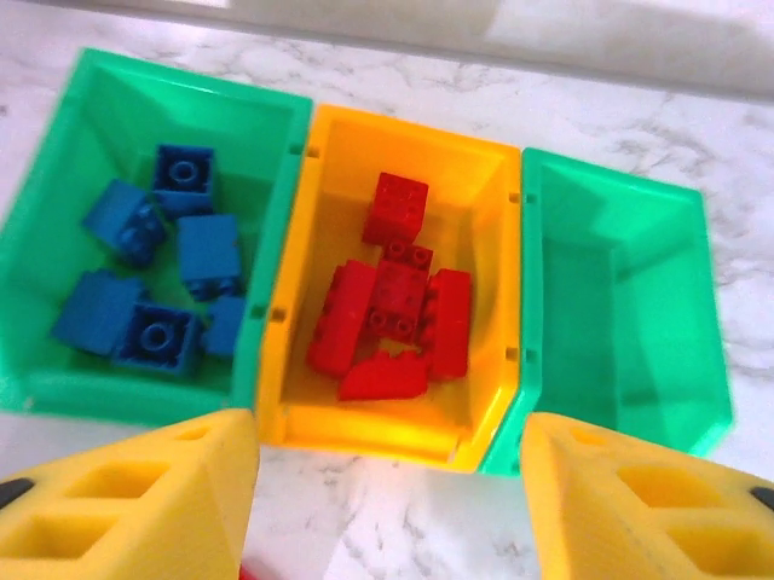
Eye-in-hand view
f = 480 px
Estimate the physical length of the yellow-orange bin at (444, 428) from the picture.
Around 18 cm long.
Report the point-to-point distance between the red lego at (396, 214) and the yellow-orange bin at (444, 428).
About 13 cm.
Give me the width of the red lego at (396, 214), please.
3 cm
